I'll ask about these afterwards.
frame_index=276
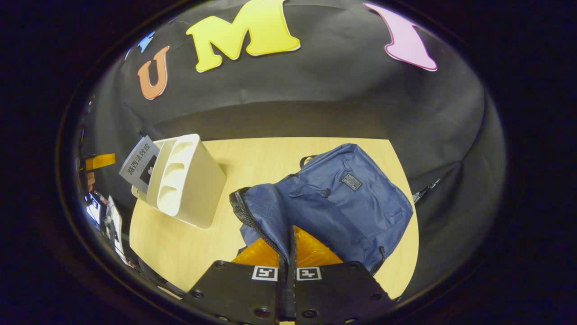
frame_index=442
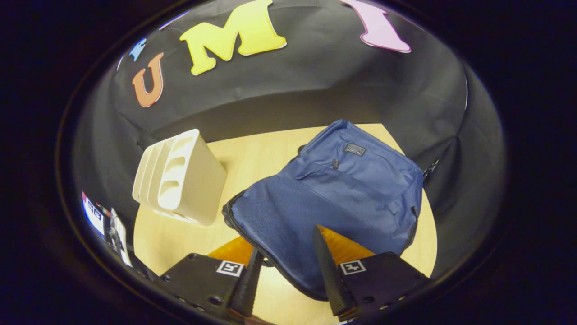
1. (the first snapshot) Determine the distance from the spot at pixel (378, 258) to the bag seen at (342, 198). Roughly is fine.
18 centimeters
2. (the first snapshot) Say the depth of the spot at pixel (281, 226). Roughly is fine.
12 centimeters
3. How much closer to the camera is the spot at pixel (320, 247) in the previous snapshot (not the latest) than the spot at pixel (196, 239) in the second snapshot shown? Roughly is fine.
21 centimeters
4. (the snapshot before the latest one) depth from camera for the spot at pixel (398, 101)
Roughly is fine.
27 centimeters
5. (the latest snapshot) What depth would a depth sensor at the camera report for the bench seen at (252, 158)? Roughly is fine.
45 centimeters
